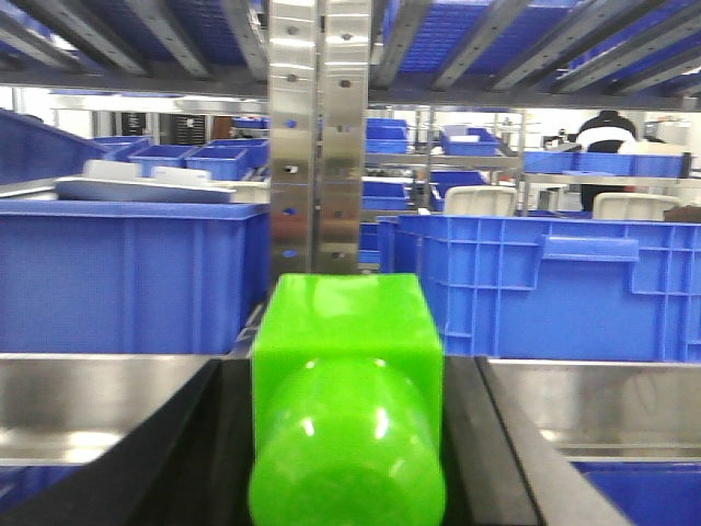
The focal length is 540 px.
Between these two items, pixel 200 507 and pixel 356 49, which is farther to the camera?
pixel 356 49

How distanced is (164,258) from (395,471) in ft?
1.58

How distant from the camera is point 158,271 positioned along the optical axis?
1.717ft

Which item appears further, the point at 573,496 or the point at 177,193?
the point at 177,193

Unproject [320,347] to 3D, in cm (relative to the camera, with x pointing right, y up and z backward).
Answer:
(-0.3, -1.7, -8.4)

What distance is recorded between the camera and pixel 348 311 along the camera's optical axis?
0.314 ft

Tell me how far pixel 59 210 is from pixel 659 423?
63.6 centimetres

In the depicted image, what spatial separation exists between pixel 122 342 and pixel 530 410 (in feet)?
1.38

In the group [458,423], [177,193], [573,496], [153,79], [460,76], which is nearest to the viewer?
[573,496]

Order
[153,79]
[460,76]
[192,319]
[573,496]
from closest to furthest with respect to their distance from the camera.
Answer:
[573,496] → [192,319] → [153,79] → [460,76]

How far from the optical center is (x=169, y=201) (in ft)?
2.05

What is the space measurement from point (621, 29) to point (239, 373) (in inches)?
40.35

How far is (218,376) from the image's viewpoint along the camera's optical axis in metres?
0.10

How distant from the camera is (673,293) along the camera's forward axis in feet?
1.79

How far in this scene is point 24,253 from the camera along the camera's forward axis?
1.670ft

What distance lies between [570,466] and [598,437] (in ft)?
1.86

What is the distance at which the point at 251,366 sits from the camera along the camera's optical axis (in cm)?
9.5

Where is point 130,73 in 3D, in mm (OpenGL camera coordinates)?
(-400, 322, -1060)

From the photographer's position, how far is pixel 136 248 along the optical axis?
516mm

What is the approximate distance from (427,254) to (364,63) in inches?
8.85

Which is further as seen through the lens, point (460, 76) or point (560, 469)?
point (460, 76)

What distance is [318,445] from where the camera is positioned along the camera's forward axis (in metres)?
0.07

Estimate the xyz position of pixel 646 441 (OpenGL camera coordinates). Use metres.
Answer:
(0.318, -0.207, -0.556)
